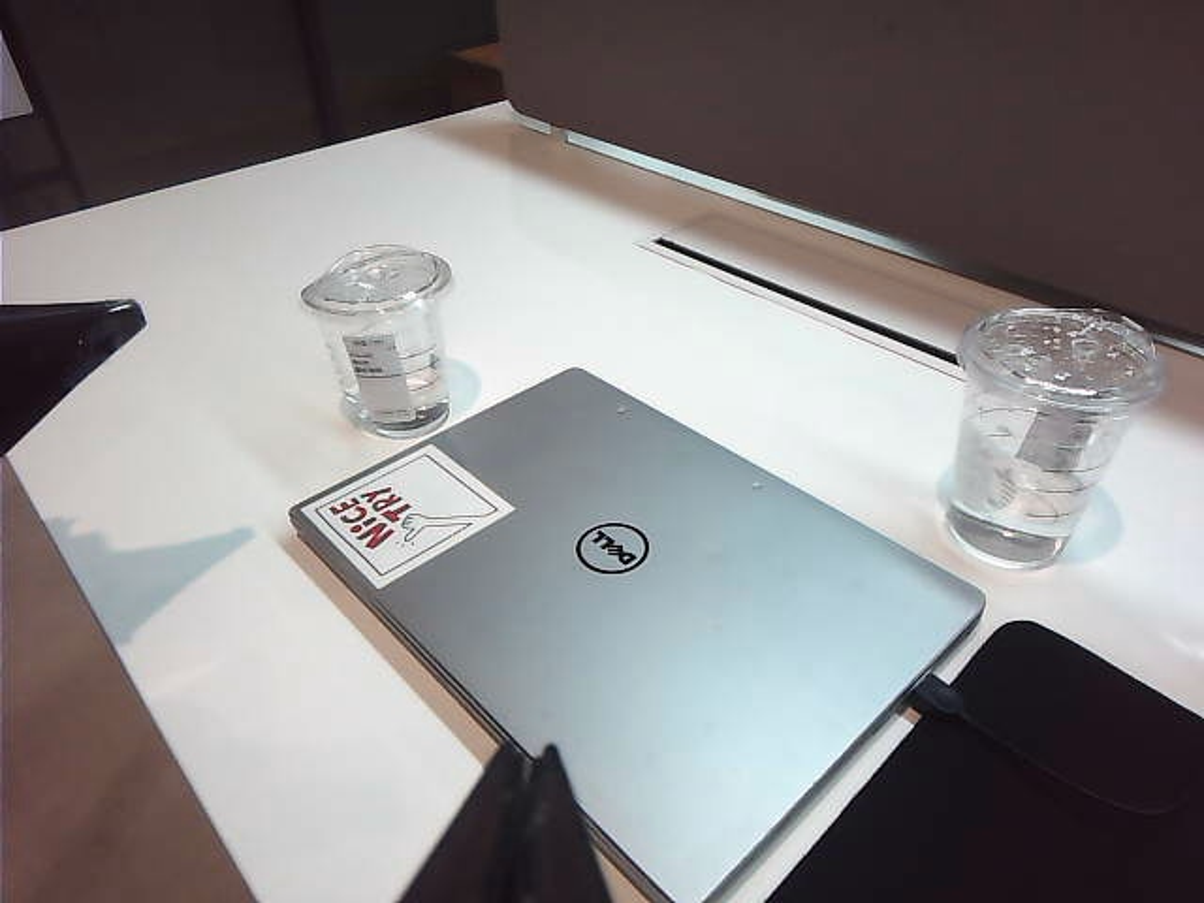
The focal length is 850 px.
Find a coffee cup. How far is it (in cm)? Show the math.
Location: (386, 339)
Endpoints: (374, 431), (376, 245)
Size in the image = √((376 − 374)² + (431 − 245)²) = 186 px
True size ≈ 12.5 cm
Depth = focal length × true size / size in the image = 850 × 12.5 / 186 = 57.1 cm
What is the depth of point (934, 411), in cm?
60.4
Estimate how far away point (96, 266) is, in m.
0.83
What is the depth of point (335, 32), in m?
2.69
